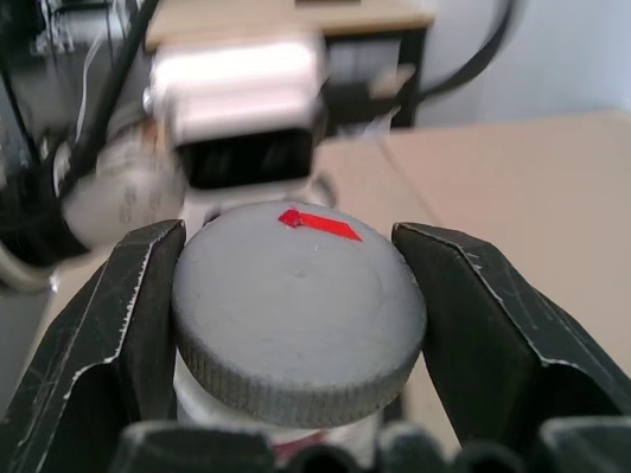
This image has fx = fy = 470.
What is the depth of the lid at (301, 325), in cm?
8.2
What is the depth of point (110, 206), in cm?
24.3
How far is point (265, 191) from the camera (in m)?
0.163
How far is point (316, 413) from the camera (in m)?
0.074
